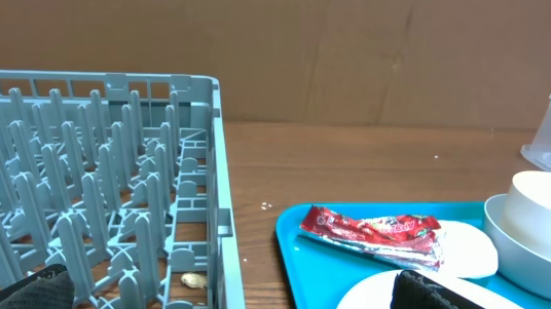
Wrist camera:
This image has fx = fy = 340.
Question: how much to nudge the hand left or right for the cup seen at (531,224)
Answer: It comes to 25.3 cm to the right.

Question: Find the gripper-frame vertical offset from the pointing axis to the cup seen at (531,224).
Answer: Go 9.6 cm down.

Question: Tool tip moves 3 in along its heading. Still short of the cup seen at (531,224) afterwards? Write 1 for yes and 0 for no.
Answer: 1

